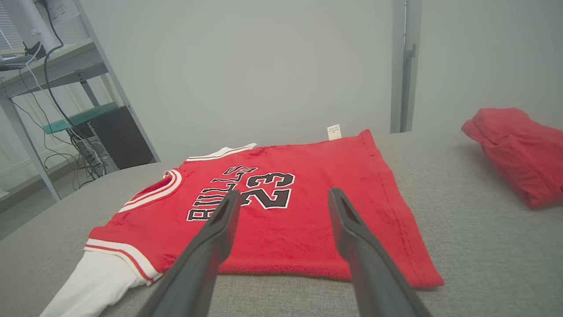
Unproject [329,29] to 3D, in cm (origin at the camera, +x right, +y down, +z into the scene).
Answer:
(13.0, -40.9, 59.5)

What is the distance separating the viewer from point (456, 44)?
1.820 ft

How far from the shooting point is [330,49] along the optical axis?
621 mm

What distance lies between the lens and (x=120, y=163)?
149.3 centimetres

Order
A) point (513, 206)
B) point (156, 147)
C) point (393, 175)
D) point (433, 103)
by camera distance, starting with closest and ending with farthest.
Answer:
point (513, 206) → point (393, 175) → point (433, 103) → point (156, 147)

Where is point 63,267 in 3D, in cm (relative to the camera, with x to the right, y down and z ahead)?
(-30.2, 12.4, 28.7)

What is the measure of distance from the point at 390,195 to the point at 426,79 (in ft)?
1.793

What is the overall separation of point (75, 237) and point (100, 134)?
4.554 ft

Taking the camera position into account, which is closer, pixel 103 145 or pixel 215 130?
pixel 215 130

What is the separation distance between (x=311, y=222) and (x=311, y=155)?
180mm

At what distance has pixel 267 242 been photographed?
23.7 cm

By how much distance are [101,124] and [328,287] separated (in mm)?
1764

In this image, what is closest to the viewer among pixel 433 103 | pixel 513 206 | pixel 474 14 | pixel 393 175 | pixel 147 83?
pixel 513 206

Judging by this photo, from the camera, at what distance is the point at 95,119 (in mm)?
1348

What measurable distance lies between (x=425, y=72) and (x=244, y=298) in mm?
726

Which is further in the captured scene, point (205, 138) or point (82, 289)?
point (205, 138)

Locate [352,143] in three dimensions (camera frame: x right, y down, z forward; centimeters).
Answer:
(13.1, -6.3, 40.8)

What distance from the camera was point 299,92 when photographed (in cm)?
69.9

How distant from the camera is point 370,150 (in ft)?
1.204

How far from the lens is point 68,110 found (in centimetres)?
221.5

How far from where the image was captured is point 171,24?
0.659 metres

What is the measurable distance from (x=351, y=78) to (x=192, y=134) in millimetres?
615

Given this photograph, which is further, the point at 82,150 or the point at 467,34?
the point at 82,150
